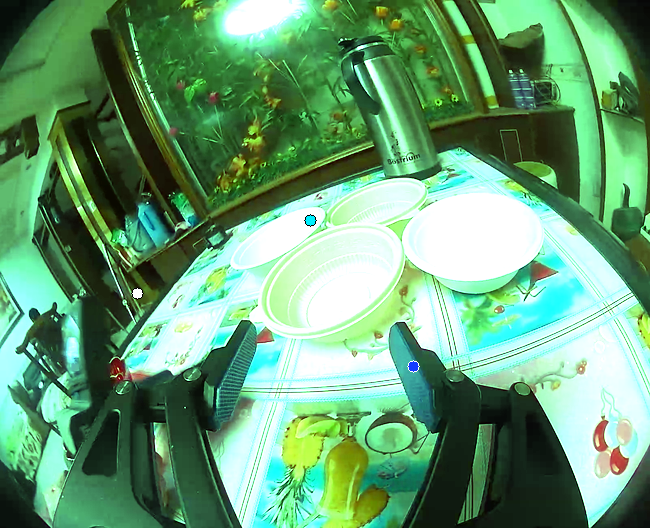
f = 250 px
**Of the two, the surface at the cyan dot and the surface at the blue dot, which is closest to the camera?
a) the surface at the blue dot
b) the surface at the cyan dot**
a

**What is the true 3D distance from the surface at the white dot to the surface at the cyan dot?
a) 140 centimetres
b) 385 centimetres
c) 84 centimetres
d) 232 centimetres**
d

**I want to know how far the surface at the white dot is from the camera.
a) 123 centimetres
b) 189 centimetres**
b

